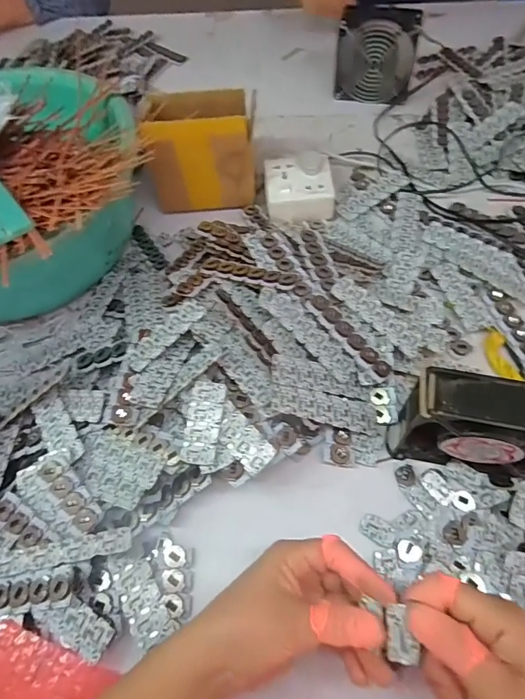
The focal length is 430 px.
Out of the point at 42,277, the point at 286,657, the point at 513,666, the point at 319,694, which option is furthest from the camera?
the point at 42,277

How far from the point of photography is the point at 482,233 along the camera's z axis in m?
0.52

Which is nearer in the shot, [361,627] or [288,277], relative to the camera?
[361,627]

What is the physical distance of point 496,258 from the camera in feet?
1.66

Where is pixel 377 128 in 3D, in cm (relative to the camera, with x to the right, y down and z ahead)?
(18.1, -34.7, 66.2)

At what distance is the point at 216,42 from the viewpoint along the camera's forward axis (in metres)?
0.81

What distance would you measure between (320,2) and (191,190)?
450mm

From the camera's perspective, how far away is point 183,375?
0.41 meters

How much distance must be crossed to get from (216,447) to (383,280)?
26.6 centimetres

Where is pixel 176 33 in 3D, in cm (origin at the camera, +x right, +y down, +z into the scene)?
(-16.8, -62.2, 83.5)

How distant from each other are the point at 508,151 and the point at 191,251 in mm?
452

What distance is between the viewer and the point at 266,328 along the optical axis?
42.1cm

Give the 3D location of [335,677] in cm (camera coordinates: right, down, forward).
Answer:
(5.5, 24.4, 32.2)

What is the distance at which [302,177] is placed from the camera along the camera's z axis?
563 mm

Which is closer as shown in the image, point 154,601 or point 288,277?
point 154,601

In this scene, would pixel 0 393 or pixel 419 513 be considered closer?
pixel 419 513

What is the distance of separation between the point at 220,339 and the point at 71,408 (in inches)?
6.26

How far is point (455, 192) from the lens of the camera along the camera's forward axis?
565mm

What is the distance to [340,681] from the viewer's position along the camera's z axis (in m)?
0.32

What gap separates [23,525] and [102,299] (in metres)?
0.26

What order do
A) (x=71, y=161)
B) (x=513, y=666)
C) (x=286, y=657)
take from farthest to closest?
(x=71, y=161), (x=286, y=657), (x=513, y=666)

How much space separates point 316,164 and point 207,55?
424 millimetres

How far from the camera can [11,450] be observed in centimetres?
42.5
